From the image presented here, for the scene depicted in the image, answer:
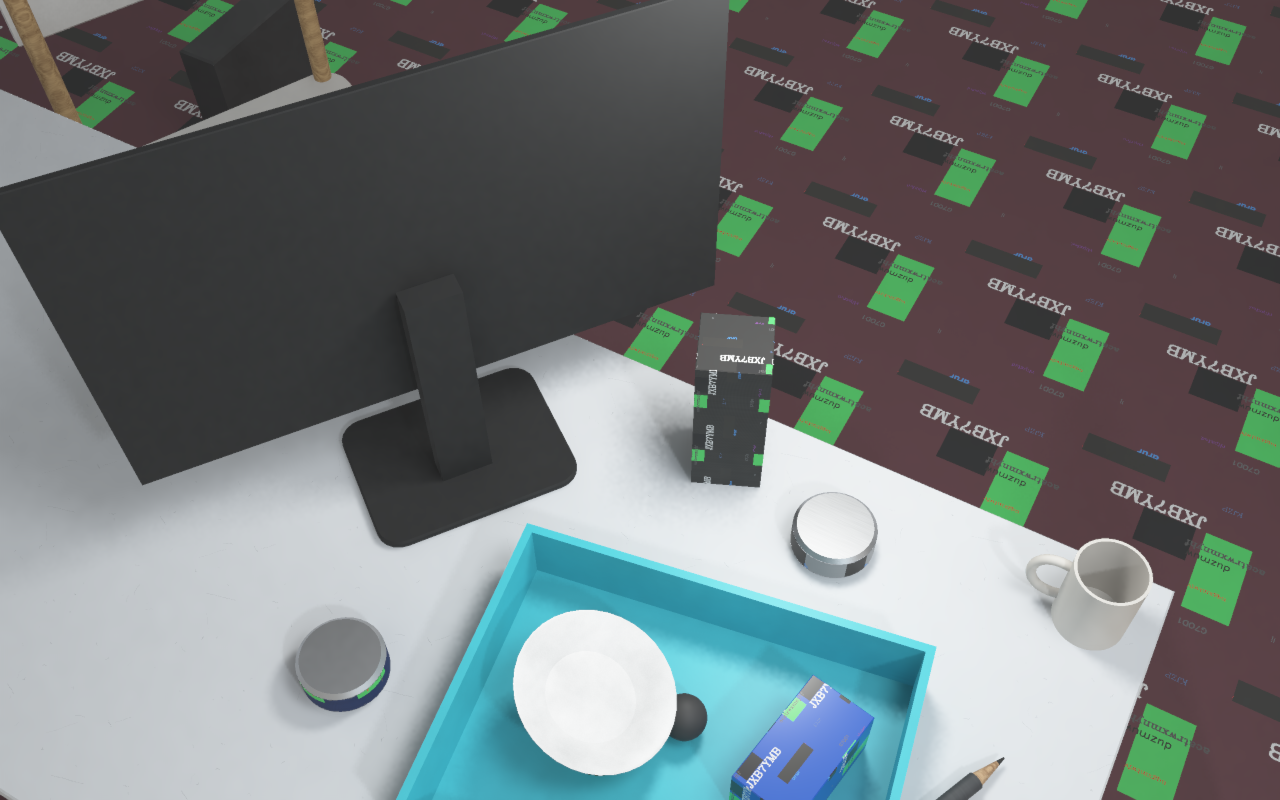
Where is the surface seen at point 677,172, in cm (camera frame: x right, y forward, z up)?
(3.5, 122.9, 21.1)

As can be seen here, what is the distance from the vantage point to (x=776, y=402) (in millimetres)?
2281

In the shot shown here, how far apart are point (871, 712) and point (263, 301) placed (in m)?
0.664

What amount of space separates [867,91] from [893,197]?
0.316 metres

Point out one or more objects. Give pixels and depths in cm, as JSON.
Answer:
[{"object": "monitor", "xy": [391, 257], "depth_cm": 115.4}]

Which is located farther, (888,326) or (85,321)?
(888,326)

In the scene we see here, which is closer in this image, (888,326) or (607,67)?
(607,67)

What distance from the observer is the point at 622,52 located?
3.587 feet

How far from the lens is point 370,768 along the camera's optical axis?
120.9 cm

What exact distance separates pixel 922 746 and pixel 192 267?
767 millimetres

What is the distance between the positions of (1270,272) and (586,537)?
168.5cm

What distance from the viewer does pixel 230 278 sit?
1094 mm

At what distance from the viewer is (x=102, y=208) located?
0.991 meters

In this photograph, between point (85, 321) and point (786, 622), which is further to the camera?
point (786, 622)

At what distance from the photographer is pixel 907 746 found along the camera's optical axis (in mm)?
1139

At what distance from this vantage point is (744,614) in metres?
1.254

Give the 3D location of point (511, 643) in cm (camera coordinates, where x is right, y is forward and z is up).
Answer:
(-12.4, 128.1, -23.6)

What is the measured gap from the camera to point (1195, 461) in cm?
219.8
